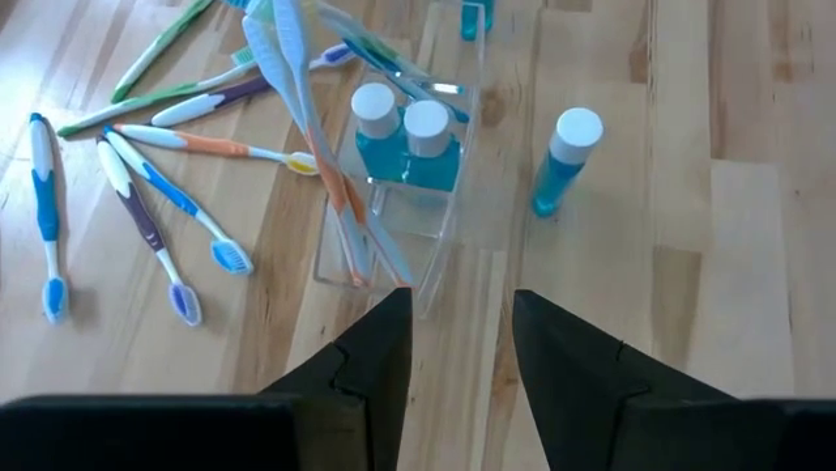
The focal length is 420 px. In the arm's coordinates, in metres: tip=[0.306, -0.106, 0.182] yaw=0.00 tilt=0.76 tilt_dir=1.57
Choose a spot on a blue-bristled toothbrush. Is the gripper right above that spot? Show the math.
Blue-bristled toothbrush: at (54, 296)
Where the gripper would land: (437, 377)
Offset right in the picture ≈ -0.266 m
Offset up in the picture ≈ 0.052 m
Picture right, in the arm's axes = (cos(yaw), sin(yaw)) = (cos(0.00), sin(0.00)) = (1.000, 0.000)
Picture up, in the arm's axes = (-sin(yaw), cos(yaw)) = (0.000, 1.000)
Move = offset right × picture right + offset up × picture up = -0.266 × (1.000, 0.000) + 0.052 × (0.000, 1.000) = (-0.266, 0.052) m
New position = tip + move = (0.306, -0.106) + (-0.266, 0.052) = (0.040, -0.054) m
Distance to move = √((-0.266)² + 0.052²) = 0.271 m
Lined up (within 0.02 m)? 0.271 ≥ 0.02, so no
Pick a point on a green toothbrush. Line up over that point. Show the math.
Green toothbrush: at (166, 39)
Where the gripper would land: (437, 377)
Offset right in the picture ≈ -0.229 m
Offset up in the picture ≈ 0.272 m
Picture right, in the arm's axes = (cos(yaw), sin(yaw)) = (cos(0.00), sin(0.00)) = (1.000, 0.000)
Picture up, in the arm's axes = (-sin(yaw), cos(yaw)) = (0.000, 1.000)
Move = offset right × picture right + offset up × picture up = -0.229 × (1.000, 0.000) + 0.272 × (0.000, 1.000) = (-0.229, 0.272) m
New position = tip + move = (0.306, -0.106) + (-0.229, 0.272) = (0.077, 0.166) m
Distance to move = √((-0.229)² + 0.272²) = 0.356 m
Already lined up (within 0.02 m)? 0.356 ≥ 0.02, so no
